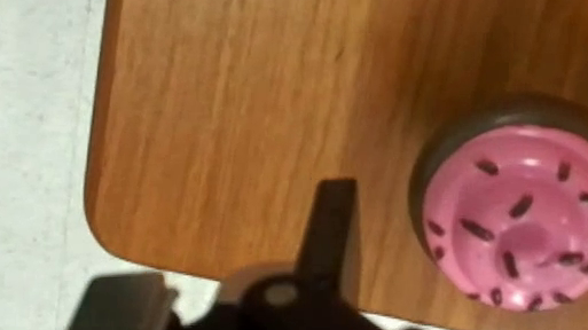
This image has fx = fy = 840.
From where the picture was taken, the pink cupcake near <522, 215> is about 16.3 cm away.
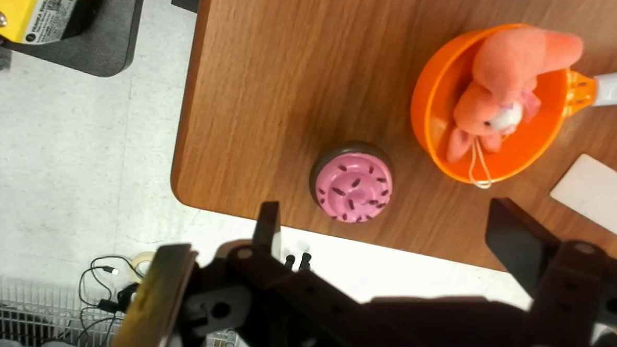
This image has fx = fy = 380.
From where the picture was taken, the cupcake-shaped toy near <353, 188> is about 20.4 cm away.
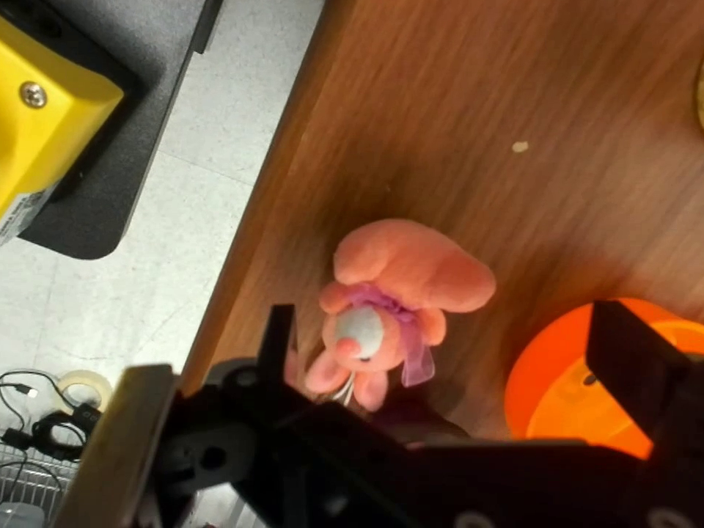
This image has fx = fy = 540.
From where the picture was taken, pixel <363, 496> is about 7.8 cm away.
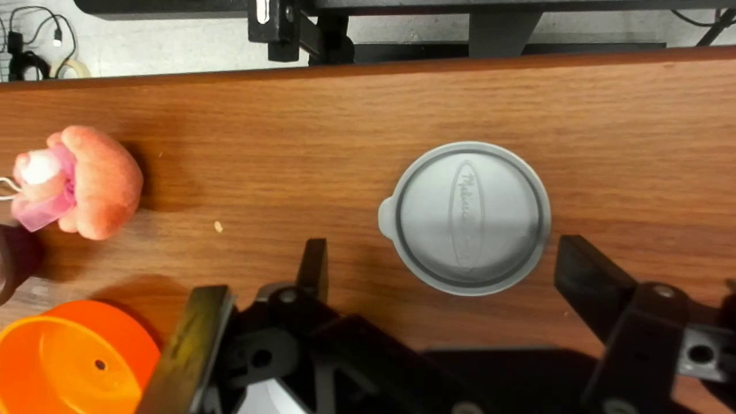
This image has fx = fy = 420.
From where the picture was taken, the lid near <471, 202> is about 17.7 cm away.
